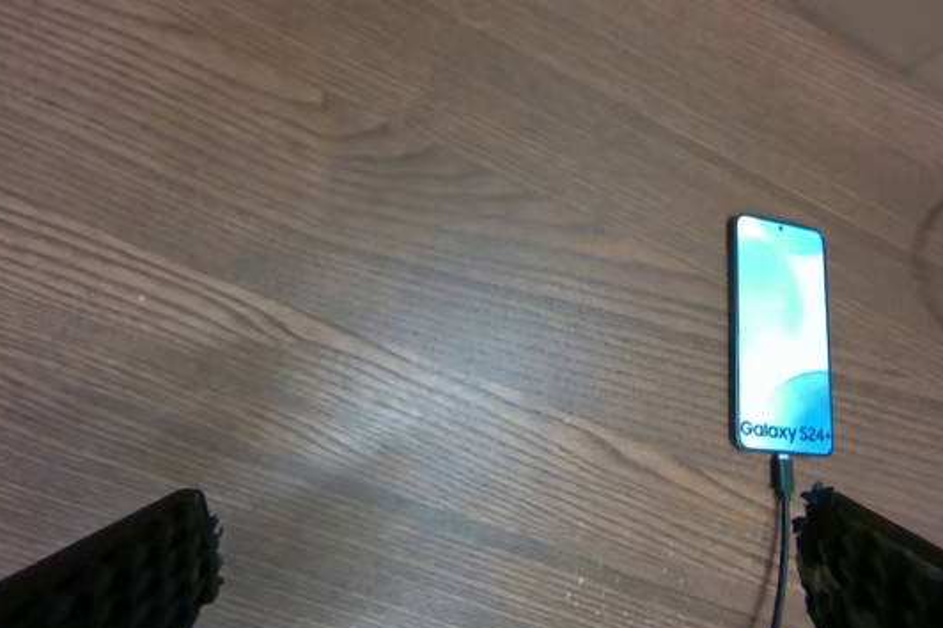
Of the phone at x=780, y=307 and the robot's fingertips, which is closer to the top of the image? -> the phone at x=780, y=307
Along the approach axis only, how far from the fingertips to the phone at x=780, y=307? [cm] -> around 27.9 cm
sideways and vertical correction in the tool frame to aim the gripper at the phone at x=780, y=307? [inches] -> right 7.6 in, down 3.5 in
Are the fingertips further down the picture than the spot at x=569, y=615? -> no
